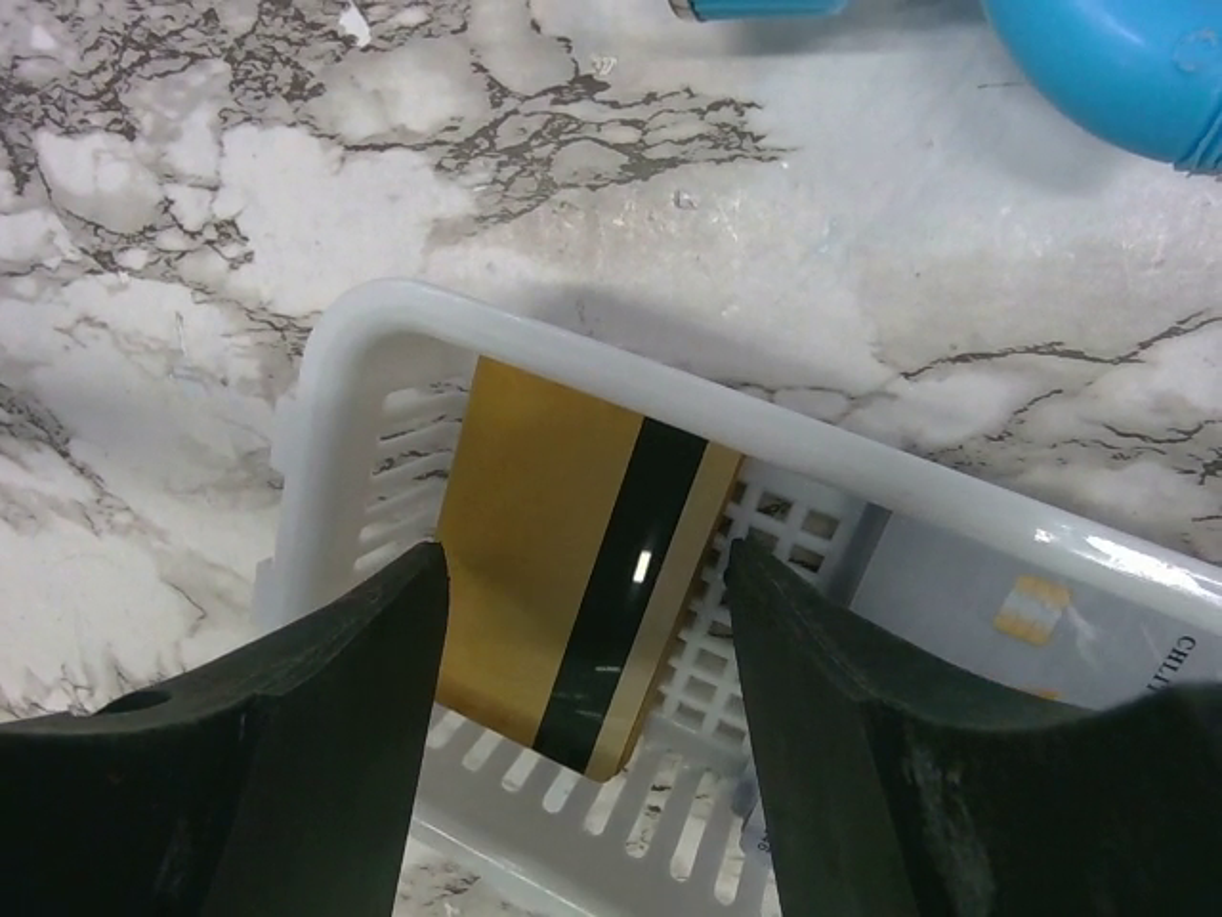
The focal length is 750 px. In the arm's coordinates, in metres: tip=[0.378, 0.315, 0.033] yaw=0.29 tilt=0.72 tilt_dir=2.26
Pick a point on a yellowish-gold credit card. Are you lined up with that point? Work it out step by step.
Yellowish-gold credit card: pixel (545, 554)
Spot straight below the gripper: (588, 558)
Offset right in the image ≈ -0.009 m
Offset up in the image ≈ 0.001 m
Image right, in the arm's axes = (cos(yaw), sin(yaw)) = (cos(0.29), sin(0.29)) = (0.958, 0.286)
Image up, in the arm's axes = (-sin(yaw), cos(yaw)) = (-0.286, 0.958)
Move = offset right * image right + offset up * image up = -0.009 * (0.958, 0.286) + 0.001 * (-0.286, 0.958) = (-0.009, -0.002) m
Goal = tip + move = (0.378, 0.315) + (-0.009, -0.002) = (0.369, 0.313) m
Distance to move = sqrt((-0.009)^2 + (-0.002)^2) = 0.009 m
Lined up (within 0.02 m)? 0.009 < 0.02, so yes
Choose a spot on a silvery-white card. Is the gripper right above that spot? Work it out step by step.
Silvery-white card: pixel (1012, 593)
Spot straight below the gripper: (588, 558)
Offset right in the image ≈ 0.077 m
Offset up in the image ≈ 0.002 m
Image right, in the arm's axes = (cos(yaw), sin(yaw)) = (cos(0.29), sin(0.29)) = (0.958, 0.286)
Image up, in the arm's axes = (-sin(yaw), cos(yaw)) = (-0.286, 0.958)
Move = offset right * image right + offset up * image up = 0.077 * (0.958, 0.286) + 0.002 * (-0.286, 0.958) = (0.073, 0.024) m
Goal = tip + move = (0.378, 0.315) + (0.073, 0.024) = (0.451, 0.339) m
Distance to move = sqrt(0.073^2 + 0.024^2) = 0.077 m
Lined up (within 0.02 m)? 0.077 >= 0.02, so no
